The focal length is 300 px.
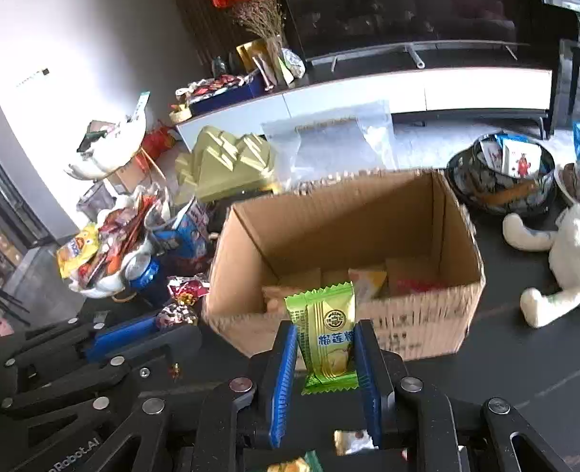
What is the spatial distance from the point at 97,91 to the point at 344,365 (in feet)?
9.157

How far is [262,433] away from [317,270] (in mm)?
343

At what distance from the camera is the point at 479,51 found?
1.054 metres

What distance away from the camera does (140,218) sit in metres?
0.471

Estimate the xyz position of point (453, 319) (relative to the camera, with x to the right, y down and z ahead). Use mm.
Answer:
(131, 67, 206)

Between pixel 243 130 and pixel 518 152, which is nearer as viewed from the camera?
pixel 518 152

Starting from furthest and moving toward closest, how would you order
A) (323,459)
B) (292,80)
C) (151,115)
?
(151,115), (292,80), (323,459)

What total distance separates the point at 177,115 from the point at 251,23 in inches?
24.29

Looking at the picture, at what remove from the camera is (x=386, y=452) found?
0.749ft

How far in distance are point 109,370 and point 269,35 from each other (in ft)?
5.198

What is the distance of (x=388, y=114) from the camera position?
0.385 meters

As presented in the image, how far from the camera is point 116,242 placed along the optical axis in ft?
1.593

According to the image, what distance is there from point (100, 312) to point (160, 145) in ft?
7.569

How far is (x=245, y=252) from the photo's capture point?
13.70 inches

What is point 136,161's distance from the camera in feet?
7.147

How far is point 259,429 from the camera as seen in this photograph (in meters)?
0.064

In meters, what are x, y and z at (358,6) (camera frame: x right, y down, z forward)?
(0.290, -1.128, 1.094)

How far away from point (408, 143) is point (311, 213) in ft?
3.838

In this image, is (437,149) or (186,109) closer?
(437,149)

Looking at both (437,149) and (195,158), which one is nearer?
(195,158)

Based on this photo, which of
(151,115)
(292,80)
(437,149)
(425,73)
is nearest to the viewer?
(425,73)

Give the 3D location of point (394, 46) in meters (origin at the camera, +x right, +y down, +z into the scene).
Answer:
(0.499, -0.977, 1.210)

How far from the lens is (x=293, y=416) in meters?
0.290
